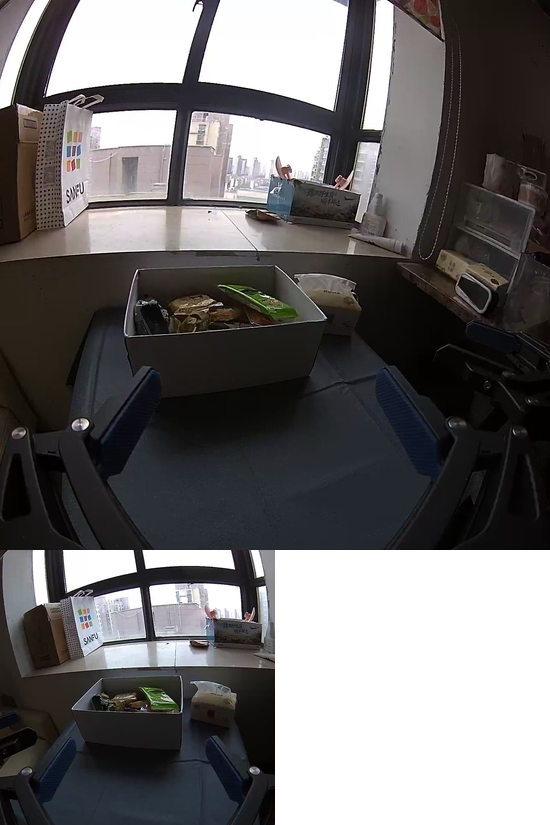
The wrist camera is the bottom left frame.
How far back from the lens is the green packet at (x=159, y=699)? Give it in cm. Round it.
41 cm

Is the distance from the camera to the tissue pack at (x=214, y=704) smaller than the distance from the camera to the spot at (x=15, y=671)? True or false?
True

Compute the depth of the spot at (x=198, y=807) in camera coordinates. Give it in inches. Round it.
9 in

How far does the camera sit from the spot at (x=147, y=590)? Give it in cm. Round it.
92 cm

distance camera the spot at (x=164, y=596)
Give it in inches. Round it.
37 in

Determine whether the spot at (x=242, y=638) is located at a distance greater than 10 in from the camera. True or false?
True

